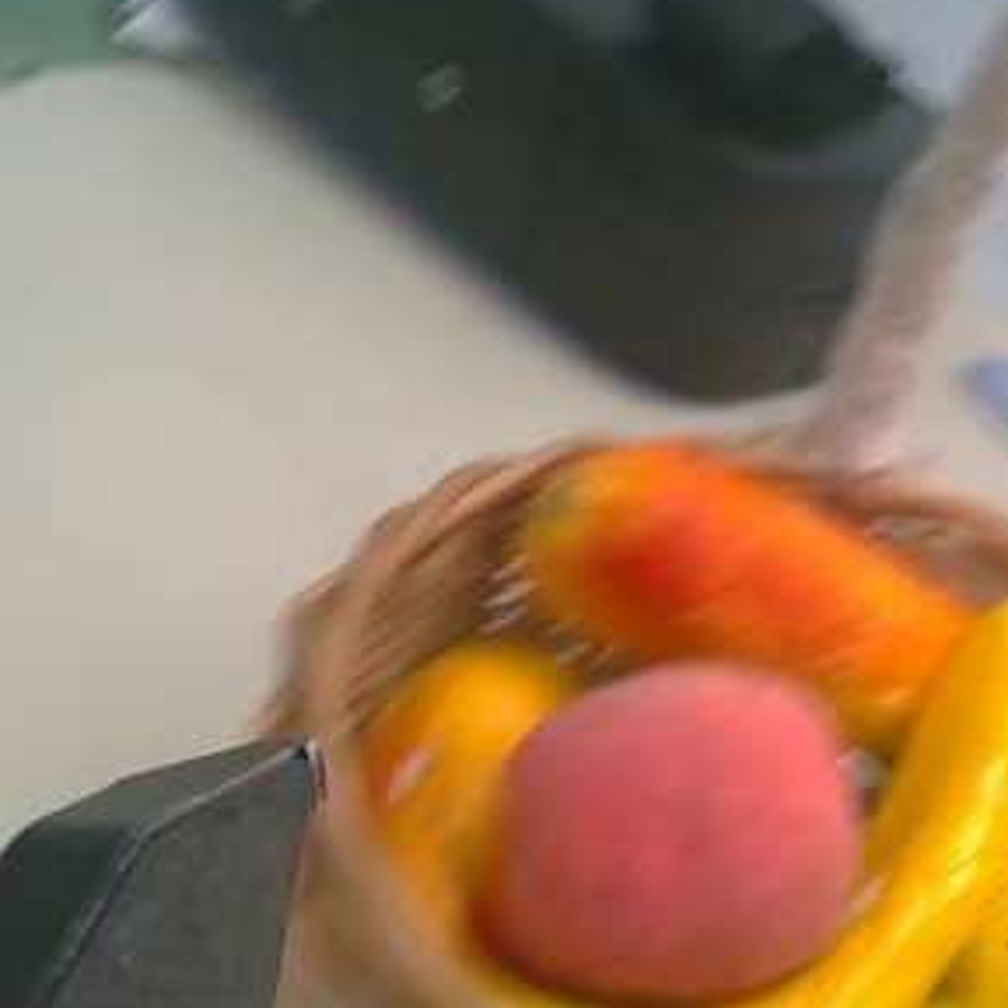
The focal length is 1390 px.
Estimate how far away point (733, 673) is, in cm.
23.4
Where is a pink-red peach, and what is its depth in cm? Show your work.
Position in the image: (680, 859)
Endpoints: (502, 834), (855, 834)
Size in the image = 855 - 502 = 353 px
Physical size: about 5.7 cm
Depth = focal length * physical size / size in the image = 1390 * 5.7 / 353 = 22.4 cm
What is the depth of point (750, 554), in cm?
26.6
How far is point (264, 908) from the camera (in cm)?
9.2
